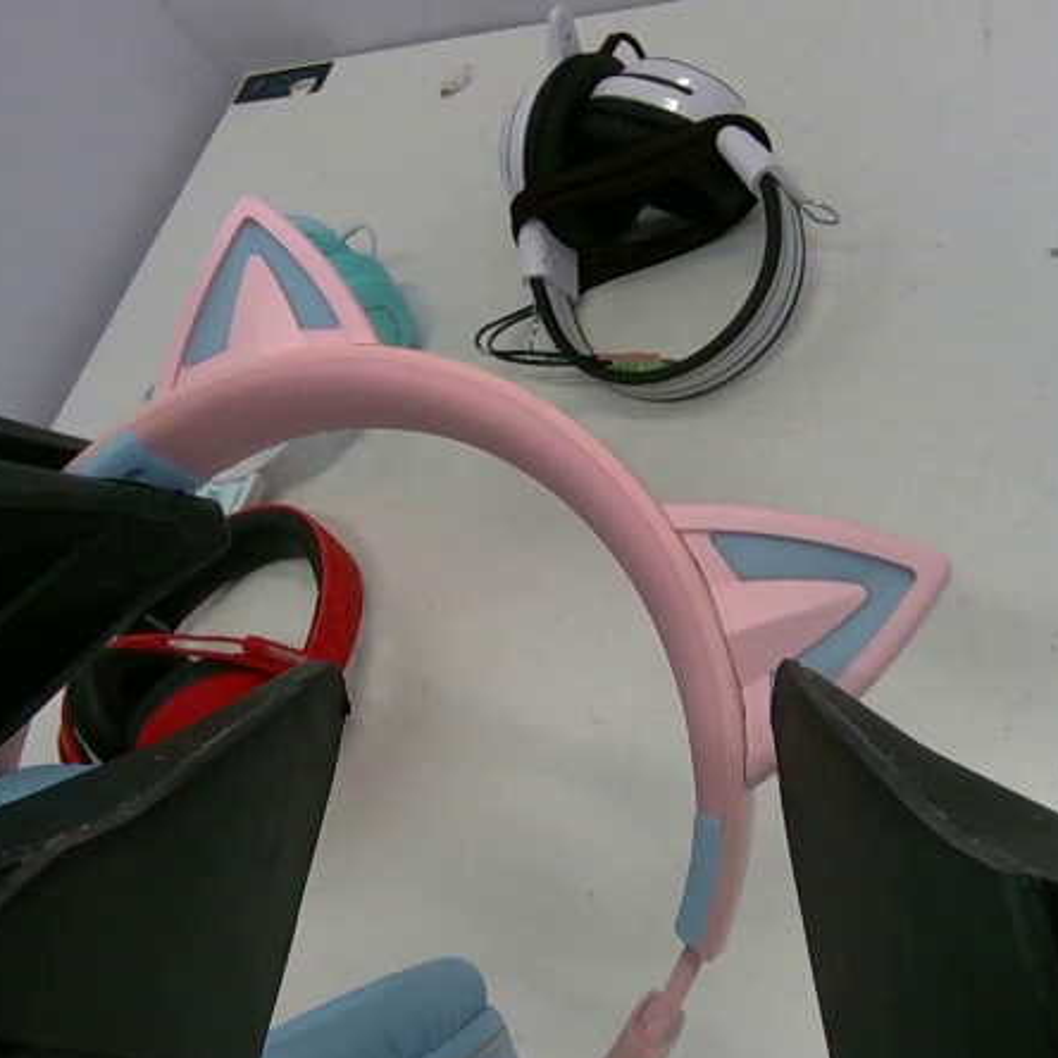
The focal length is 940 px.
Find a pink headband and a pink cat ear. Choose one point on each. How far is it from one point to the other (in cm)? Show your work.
Pink headband: at (749, 589), depth: about 16.2 cm
Pink cat ear: at (823, 594), depth: about 15.9 cm
Offset across the image: about 1.2 cm
Depth offset = 16.2 - 15.9 = 0.3 cm
Distance = sqrt(offset across the image^2 + depth offset^2) = sqrt(1.2^2 + 0.3^2) = 1.2 cm
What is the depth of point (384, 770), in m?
0.48
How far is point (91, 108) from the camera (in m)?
0.76
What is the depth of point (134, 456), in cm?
20.4
